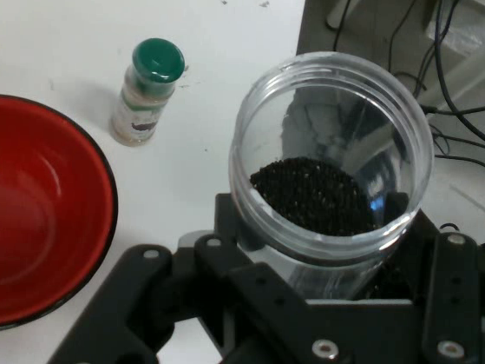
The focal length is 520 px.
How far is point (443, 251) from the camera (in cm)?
13.5
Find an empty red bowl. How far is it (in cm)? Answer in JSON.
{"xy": [11, 212], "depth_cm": 38.0}
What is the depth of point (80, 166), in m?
0.371
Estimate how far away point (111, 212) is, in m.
0.349
